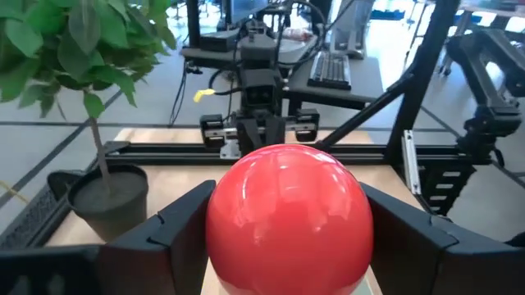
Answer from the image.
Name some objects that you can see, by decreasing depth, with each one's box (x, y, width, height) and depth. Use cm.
black keyboard: [308, 52, 43, 38], 105.7 cm
potted plant: [0, 0, 176, 241], 23.6 cm

